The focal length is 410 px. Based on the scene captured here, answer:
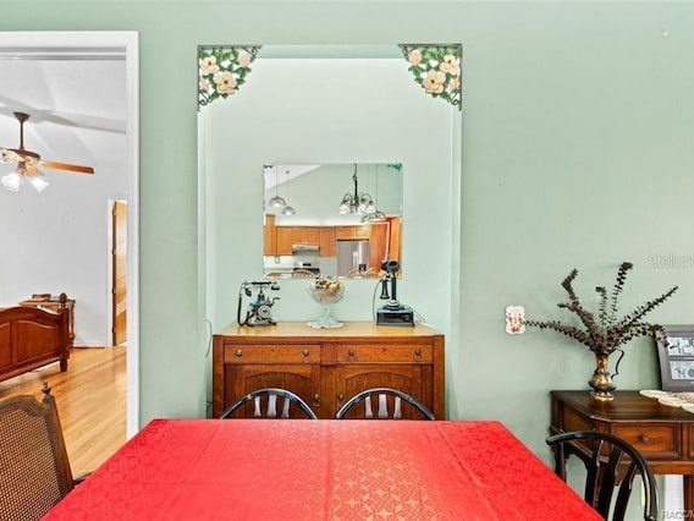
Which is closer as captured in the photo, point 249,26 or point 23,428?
point 23,428

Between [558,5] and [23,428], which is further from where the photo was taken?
[558,5]

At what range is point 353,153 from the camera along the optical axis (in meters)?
2.83

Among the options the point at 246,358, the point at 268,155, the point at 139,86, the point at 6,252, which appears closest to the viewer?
the point at 139,86

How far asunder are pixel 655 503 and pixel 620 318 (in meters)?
1.11

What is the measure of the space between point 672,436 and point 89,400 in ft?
14.8

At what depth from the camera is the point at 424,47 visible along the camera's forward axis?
76.0 inches

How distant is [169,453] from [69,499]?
0.99 ft

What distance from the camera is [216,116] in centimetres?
275

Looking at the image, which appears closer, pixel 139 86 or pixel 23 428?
pixel 23 428

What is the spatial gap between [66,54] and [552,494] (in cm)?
257

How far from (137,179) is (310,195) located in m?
1.24

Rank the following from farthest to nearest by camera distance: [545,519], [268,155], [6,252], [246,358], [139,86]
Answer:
1. [6,252]
2. [268,155]
3. [246,358]
4. [139,86]
5. [545,519]

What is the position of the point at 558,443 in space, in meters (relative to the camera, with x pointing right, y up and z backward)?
(0.74, -0.64, -1.47)

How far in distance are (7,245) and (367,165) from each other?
5.99 metres

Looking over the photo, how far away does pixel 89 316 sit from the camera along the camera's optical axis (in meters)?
5.98

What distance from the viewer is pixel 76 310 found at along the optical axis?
19.6 ft

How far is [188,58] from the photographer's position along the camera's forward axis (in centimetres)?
187

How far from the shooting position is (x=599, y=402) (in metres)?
1.81

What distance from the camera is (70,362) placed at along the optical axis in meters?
5.28

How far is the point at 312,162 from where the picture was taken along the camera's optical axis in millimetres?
2822

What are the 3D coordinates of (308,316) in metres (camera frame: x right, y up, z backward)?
(-0.27, -0.39, -2.83)

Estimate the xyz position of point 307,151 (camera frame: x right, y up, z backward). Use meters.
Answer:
(-0.28, 0.76, -2.82)
